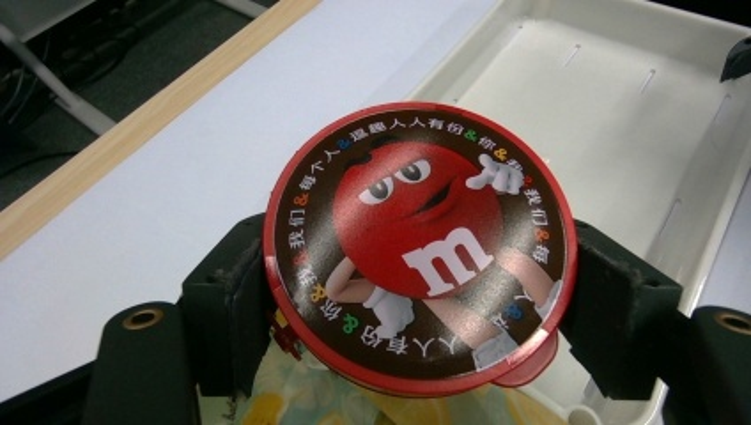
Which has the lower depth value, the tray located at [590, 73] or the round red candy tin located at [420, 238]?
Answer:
the round red candy tin
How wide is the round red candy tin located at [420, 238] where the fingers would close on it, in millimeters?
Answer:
56 mm
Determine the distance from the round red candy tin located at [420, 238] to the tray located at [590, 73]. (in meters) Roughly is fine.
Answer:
0.34 m
